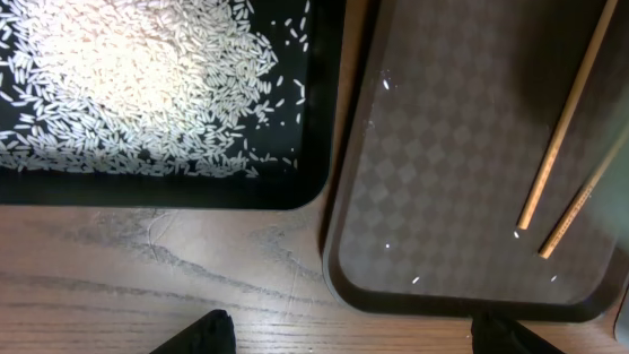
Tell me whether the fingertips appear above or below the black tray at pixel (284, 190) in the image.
below
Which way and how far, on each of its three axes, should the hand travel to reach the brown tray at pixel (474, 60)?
3.4 in to the right, 1.8 in up, 7.8 in forward
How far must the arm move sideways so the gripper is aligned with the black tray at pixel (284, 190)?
1.6 in to the left
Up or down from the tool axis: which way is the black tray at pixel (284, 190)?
down
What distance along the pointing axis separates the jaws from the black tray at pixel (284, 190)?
around 5.3 in
